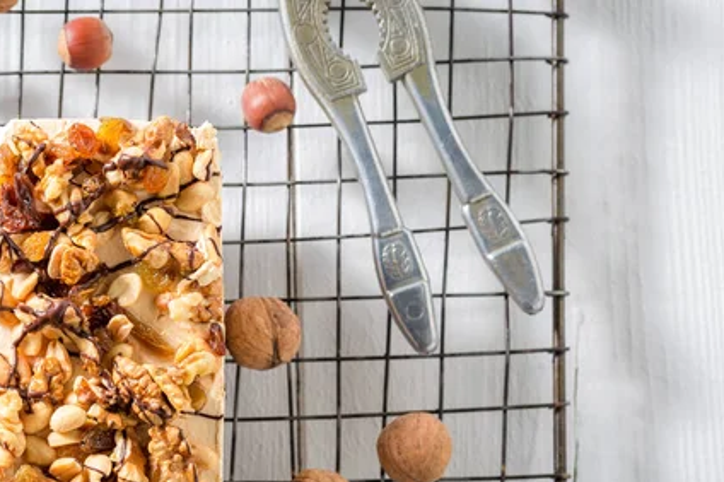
Measured point to point, the rectangular cake loaf at <99, 335> and the whole walnut at <262, 332> are 7.9 centimeters apart.
Measured in 3D, the distance from the spot at pixel <618, 62> to the spot at pixel <57, 310> is 33.2 centimeters.
The spot at pixel <547, 438> and the spot at pixel <646, 450> sit about 5.2 centimeters from each other.
In this image, the depth of the rectangular cake loaf is roughly 84.3 centimeters.
Along the camera's viewing axis, the whole walnut at <262, 332> is 86.9 centimeters out.
Measured from the camera, the spot at pixel <618, 62> is 95.3 centimeters away.
